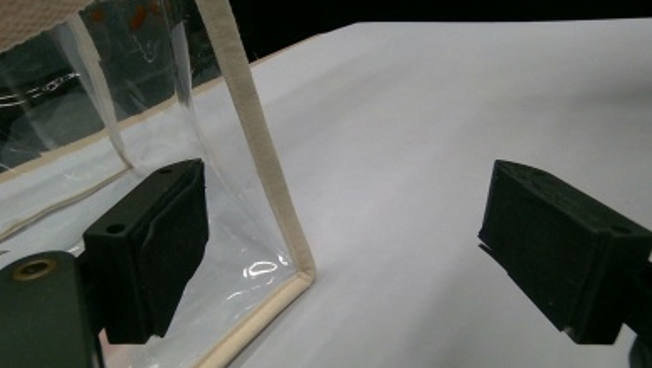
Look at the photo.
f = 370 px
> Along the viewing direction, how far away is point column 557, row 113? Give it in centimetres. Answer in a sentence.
Point column 557, row 113 is at a depth of 30.9 cm.
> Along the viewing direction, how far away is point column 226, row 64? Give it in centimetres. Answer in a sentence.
Point column 226, row 64 is at a depth of 13.9 cm.
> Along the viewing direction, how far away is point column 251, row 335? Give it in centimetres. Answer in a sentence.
Point column 251, row 335 is at a depth of 17.0 cm.
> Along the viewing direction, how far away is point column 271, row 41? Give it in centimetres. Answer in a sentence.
Point column 271, row 41 is at a depth of 112.8 cm.
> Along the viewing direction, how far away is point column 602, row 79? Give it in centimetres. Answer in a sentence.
Point column 602, row 79 is at a depth of 35.2 cm.
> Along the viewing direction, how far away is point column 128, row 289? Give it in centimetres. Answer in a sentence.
Point column 128, row 289 is at a depth of 7.0 cm.
